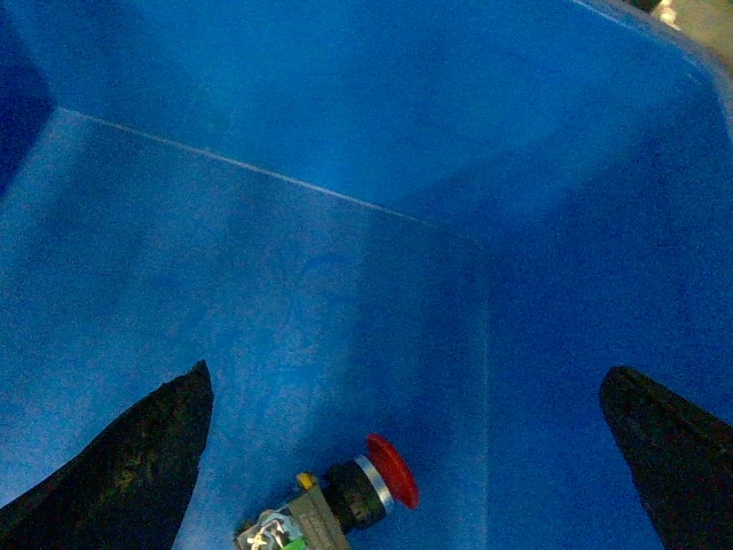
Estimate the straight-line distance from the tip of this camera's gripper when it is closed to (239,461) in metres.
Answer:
0.145

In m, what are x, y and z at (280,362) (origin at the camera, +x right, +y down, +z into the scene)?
(-0.046, 0.043, 0.242)

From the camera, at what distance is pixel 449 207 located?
292 mm

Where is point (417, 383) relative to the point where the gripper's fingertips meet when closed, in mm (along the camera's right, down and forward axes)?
(21, 37, 162)

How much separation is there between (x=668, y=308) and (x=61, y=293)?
27.1 cm

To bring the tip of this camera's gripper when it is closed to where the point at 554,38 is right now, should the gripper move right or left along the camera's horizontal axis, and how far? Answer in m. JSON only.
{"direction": "right", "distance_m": 0.070}

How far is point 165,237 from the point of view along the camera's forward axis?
0.810 feet

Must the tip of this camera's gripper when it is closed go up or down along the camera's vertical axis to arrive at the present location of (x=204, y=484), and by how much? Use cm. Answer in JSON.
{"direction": "down", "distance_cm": 6.9}

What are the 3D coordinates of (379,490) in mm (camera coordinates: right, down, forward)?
(6, 94, 204)

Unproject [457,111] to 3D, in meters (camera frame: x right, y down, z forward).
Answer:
(0.045, -0.083, 0.225)

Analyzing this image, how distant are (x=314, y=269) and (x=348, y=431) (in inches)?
3.67

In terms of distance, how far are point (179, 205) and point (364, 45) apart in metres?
0.134

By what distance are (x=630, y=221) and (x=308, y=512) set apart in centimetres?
19.4

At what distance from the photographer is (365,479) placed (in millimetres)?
206

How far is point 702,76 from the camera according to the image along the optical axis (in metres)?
0.189

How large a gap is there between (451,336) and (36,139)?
259 mm

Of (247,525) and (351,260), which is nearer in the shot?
(247,525)

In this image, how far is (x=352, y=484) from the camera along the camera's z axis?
204 mm

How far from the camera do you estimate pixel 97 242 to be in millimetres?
234

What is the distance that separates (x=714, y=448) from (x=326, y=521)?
0.157 metres

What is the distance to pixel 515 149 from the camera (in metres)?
0.240

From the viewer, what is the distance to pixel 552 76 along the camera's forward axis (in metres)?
0.201

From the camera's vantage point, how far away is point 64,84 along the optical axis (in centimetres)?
24.2

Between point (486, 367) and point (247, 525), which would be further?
point (486, 367)
